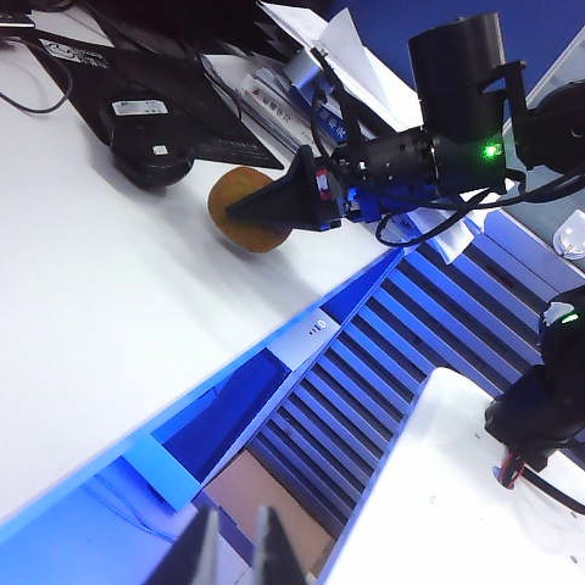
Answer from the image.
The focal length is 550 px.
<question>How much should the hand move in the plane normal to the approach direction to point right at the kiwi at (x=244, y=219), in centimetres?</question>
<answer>Left 3.0 centimeters, down 7.3 centimeters</answer>
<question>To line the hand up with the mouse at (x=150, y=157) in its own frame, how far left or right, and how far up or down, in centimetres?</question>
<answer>Left 10.6 centimeters, down 3.8 centimeters</answer>
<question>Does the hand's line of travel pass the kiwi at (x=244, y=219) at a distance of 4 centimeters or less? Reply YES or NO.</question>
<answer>NO</answer>
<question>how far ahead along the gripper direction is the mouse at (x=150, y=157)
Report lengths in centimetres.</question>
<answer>36.8 centimeters</answer>
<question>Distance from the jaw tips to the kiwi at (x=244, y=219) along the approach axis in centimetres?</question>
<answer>32.4 centimeters</answer>
